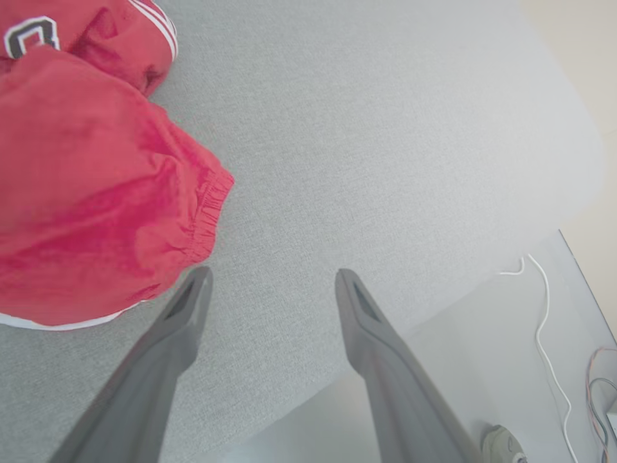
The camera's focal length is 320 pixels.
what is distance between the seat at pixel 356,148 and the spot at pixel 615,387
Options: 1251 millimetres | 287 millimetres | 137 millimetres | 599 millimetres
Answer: 1251 millimetres
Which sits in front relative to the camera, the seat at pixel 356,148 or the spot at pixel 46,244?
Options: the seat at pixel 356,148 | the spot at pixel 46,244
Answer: the spot at pixel 46,244
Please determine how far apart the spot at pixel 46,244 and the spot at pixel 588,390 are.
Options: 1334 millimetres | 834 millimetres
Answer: 1334 millimetres
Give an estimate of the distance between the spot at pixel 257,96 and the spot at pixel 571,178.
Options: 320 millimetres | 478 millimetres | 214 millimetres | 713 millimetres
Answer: 478 millimetres
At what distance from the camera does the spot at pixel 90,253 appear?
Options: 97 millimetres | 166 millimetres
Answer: 166 millimetres
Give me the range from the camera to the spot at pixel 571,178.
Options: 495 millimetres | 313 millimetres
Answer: 495 millimetres
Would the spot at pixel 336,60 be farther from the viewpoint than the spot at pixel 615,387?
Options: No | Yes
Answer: No
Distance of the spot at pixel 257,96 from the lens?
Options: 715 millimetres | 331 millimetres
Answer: 331 millimetres
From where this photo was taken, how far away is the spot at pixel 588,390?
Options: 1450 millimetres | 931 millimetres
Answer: 931 millimetres
